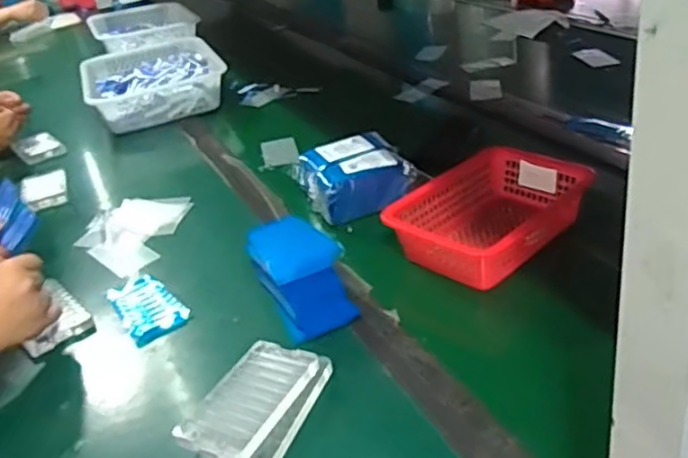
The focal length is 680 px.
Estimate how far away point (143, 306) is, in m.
0.742
